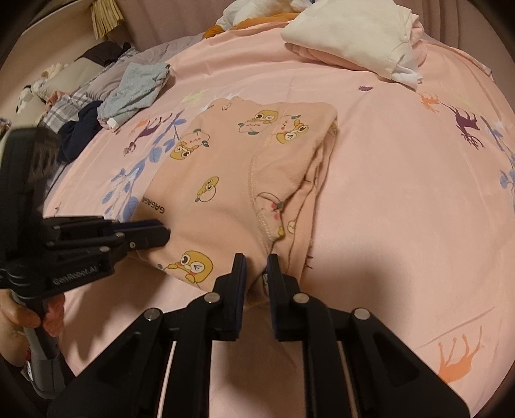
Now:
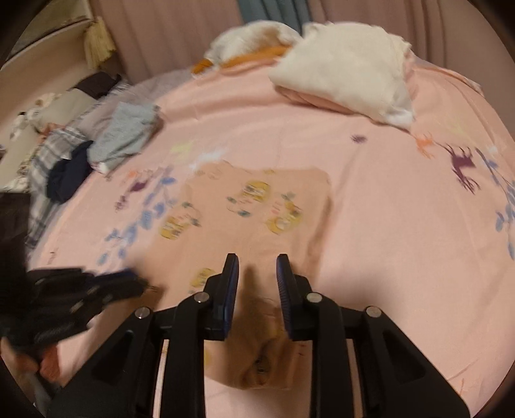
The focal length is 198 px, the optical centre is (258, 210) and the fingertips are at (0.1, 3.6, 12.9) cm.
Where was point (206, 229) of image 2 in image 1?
[214, 148]
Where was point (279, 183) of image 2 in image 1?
[287, 110]
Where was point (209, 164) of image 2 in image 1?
[220, 99]
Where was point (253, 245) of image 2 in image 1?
[260, 154]
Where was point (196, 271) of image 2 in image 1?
[202, 181]
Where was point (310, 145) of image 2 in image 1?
[319, 90]
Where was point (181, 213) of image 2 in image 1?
[191, 138]
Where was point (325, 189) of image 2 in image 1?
[331, 113]
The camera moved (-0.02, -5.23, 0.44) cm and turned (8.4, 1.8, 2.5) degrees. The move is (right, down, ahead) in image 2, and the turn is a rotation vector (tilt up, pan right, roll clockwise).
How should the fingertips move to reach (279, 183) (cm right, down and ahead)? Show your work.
Match in image 1: (287, 110)
Lens distortion: too large to triangulate
Depth ≈ 20.4 cm
Right of the camera = (x − centre x) × depth ÷ focal length = (279 − 258) × 20.4 ÷ 198 = 2.2 cm
Down from the camera = (y − centre y) × depth ÷ focal length = (183 − 210) × 20.4 ÷ 198 = -2.8 cm
From the fingertips = (right, down, depth) − fingertips = (2.2, -2.8, 20.4) − (0.1, 3.6, 12.9) = (2.1, -6.4, 7.5) cm
If I closed now, would that point be between the fingertips? no
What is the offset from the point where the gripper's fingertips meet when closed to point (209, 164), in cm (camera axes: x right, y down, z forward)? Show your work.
Match in image 1: (220, 99)
Lens distortion: too large to triangulate
Depth ≈ 26.1 cm
Right of the camera ≈ -6.7 cm
Down from the camera ≈ -6.4 cm
From the fingertips = (right, down, depth) − fingertips = (-6.7, -6.4, 26.1) − (0.1, 3.6, 12.9) = (-6.8, -10.0, 13.2) cm
If I closed now, would that point be between the fingertips? no
